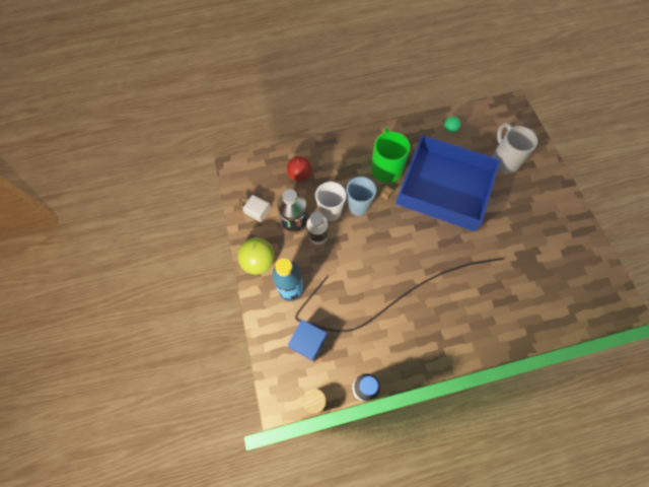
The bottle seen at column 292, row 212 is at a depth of 0.87 m.
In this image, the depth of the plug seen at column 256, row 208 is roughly 0.96 m.
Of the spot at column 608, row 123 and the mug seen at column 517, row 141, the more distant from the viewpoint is the spot at column 608, row 123.
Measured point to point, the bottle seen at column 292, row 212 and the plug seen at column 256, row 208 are 0.13 m apart.
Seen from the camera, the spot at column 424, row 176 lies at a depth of 1.02 m.
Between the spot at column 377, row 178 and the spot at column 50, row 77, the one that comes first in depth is the spot at column 377, row 178.
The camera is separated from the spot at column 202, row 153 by 1.87 m.
